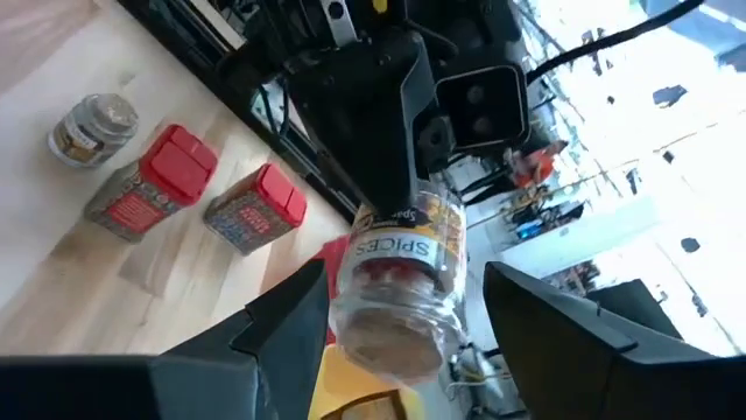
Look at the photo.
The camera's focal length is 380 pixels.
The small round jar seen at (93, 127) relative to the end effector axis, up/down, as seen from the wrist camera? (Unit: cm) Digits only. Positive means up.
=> +1.7
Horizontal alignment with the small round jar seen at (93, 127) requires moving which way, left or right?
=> left
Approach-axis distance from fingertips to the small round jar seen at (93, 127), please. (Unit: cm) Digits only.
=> 19.5
